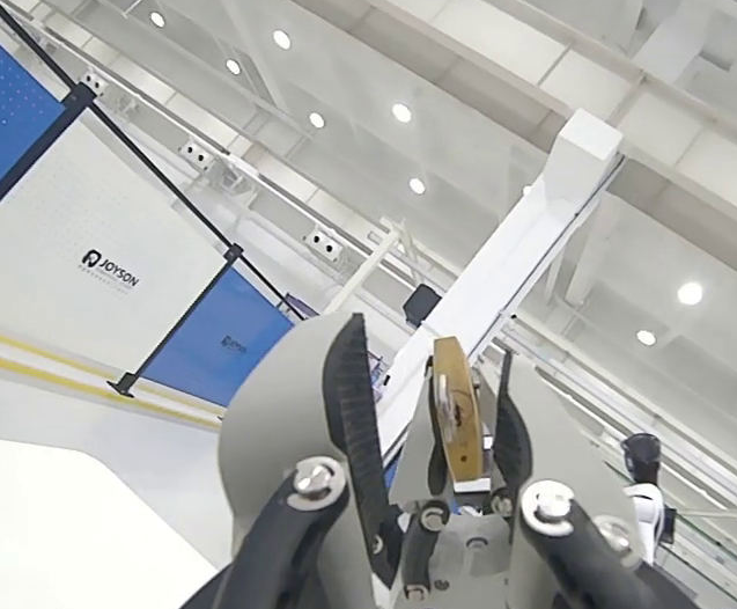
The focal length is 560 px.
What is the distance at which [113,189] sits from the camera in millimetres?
2816

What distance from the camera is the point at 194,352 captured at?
3.950 meters

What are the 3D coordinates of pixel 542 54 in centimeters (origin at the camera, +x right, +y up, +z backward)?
(183.1, 264.6, -593.0)

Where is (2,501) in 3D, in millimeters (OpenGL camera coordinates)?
(-323, -174, -512)

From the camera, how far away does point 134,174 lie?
2852 millimetres

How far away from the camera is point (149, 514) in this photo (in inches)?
27.01

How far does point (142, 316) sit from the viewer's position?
134.35 inches

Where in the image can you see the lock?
[454,418]

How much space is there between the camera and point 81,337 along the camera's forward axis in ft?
10.360

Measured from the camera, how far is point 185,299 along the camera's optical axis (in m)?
3.610

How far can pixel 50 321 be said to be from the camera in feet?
9.631
